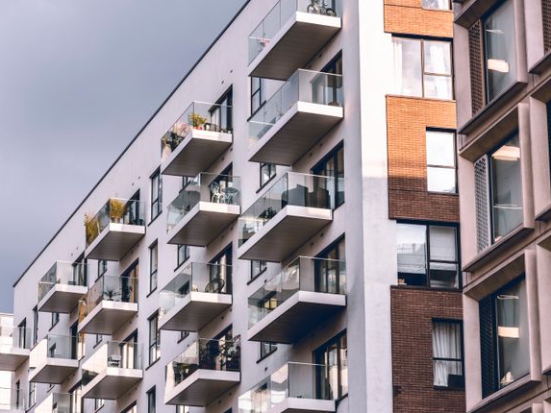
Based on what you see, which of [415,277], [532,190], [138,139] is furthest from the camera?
[138,139]

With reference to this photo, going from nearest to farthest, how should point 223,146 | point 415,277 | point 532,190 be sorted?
point 532,190 < point 415,277 < point 223,146

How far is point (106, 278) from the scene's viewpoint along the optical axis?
2522 inches

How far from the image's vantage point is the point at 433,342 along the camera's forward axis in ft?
144

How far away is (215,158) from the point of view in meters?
56.1

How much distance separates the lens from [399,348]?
1712 inches

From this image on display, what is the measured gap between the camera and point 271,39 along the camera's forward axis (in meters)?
49.3

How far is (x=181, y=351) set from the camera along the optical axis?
190 feet

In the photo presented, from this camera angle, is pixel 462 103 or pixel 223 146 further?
pixel 223 146

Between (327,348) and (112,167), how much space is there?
2464 cm

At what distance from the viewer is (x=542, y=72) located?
32.2m

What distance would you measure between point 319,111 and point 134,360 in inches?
728

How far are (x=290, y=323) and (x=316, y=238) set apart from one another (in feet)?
8.67

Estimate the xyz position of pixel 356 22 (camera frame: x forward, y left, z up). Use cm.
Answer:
(4658, -221, 503)

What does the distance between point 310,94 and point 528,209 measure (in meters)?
16.1

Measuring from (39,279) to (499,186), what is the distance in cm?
4783

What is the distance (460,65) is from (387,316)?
981 centimetres

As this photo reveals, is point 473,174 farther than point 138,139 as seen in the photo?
No

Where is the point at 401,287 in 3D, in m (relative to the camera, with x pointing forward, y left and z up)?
(44.10, -3.26, -2.10)

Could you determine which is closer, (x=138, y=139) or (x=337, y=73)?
(x=337, y=73)

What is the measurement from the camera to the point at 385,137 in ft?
149

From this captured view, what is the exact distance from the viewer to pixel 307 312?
46.0 m

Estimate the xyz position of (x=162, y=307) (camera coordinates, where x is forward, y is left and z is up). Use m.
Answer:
(56.22, 3.71, -3.34)
